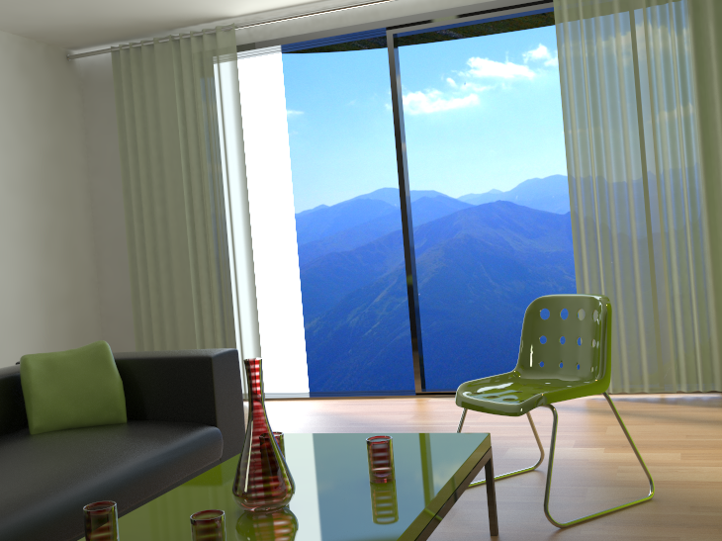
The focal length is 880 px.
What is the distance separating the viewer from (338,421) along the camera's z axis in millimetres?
5173

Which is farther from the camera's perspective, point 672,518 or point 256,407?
point 672,518

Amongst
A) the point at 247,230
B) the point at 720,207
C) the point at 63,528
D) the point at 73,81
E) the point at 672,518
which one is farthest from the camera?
the point at 73,81

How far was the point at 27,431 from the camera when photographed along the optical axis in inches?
140

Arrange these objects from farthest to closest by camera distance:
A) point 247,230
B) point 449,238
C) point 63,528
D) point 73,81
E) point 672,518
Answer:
point 449,238, point 73,81, point 247,230, point 672,518, point 63,528

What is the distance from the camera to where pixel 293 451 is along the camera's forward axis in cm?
298

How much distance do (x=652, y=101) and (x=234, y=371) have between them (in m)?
2.91

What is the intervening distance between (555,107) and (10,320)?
311 inches

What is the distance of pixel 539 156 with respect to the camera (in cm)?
1152

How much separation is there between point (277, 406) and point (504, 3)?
2974 millimetres

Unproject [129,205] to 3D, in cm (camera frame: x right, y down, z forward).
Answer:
(-168, -47, 632)

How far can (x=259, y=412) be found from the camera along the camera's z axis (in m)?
2.31

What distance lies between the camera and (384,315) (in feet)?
39.4

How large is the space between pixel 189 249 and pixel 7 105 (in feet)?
5.02

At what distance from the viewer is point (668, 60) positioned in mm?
5037

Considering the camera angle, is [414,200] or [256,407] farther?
[414,200]

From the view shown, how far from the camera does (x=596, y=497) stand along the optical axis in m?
3.34

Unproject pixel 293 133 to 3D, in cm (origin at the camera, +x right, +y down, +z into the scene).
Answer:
(-91, -185, 1177)

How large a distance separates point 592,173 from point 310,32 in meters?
2.12

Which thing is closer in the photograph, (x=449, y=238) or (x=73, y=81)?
(x=73, y=81)

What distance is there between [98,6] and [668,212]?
366cm

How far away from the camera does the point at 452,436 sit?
3.01m

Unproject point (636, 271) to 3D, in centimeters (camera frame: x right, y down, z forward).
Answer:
(161, 0, 515)
